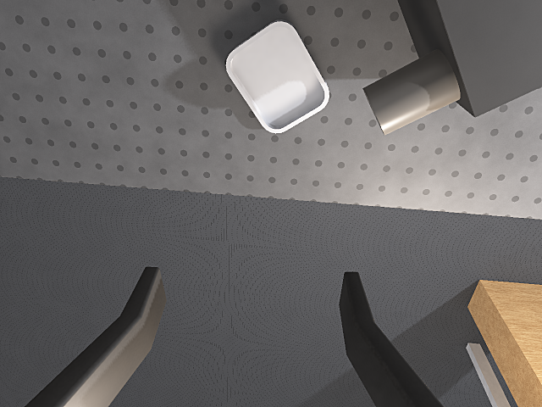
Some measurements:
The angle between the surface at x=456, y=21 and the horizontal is 0°.
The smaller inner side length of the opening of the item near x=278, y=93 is 8 cm.
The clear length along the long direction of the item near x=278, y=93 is 10 cm.
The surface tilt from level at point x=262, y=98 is 0°.
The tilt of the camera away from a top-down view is 31°.
